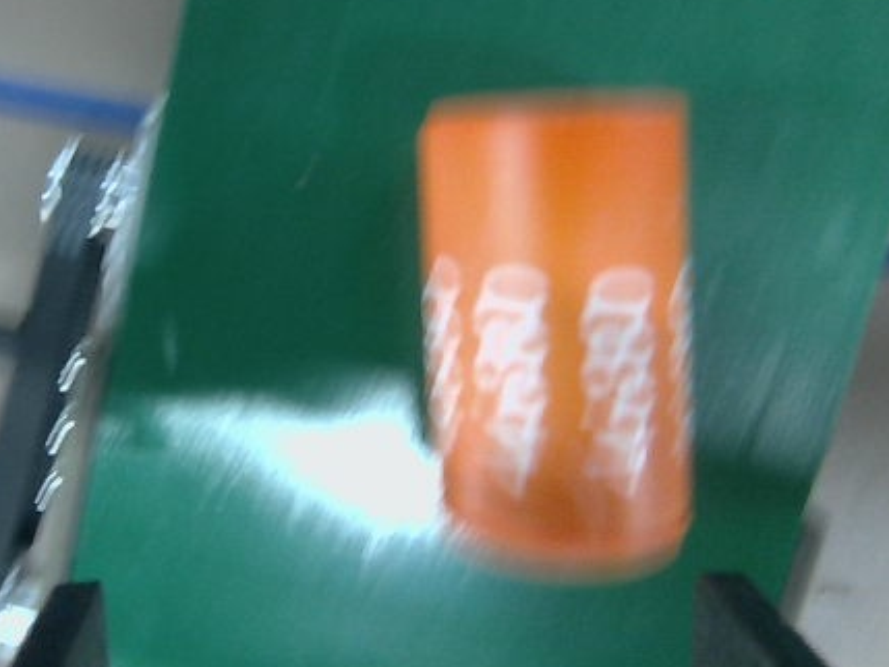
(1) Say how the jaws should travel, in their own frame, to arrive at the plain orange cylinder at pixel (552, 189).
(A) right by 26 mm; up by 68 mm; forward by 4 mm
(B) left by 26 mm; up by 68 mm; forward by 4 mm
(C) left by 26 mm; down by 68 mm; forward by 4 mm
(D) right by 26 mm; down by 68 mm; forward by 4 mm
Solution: A
